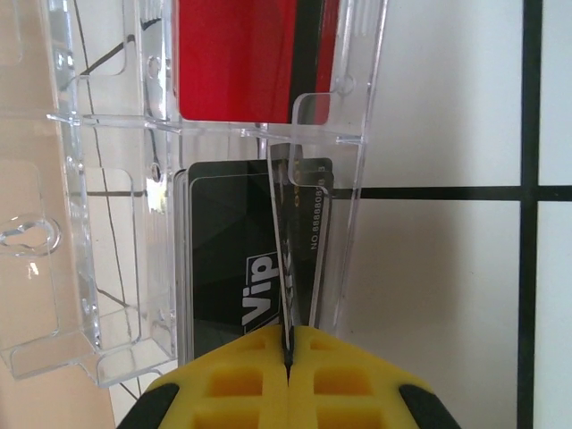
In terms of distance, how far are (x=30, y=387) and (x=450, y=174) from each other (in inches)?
18.25

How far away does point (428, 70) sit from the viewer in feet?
0.334

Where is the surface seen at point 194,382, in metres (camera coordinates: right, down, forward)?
(-0.017, 0.031, 0.065)

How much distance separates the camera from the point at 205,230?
99 mm

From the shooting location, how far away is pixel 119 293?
0.320 m

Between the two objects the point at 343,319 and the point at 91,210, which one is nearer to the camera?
the point at 343,319

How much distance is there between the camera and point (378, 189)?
0.393 ft

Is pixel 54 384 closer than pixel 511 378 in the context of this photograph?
No

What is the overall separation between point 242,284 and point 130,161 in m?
0.184

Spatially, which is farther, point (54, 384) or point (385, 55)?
point (54, 384)

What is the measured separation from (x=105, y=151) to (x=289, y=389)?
0.278 meters

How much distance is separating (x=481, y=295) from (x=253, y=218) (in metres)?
0.070

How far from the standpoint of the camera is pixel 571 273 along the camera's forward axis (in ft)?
0.284

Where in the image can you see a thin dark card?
[286,304]

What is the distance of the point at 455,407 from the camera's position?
11.4 centimetres

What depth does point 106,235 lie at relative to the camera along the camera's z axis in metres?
0.318

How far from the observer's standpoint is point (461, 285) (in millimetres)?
106

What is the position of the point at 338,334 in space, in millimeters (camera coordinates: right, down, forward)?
(22, 48, 144)
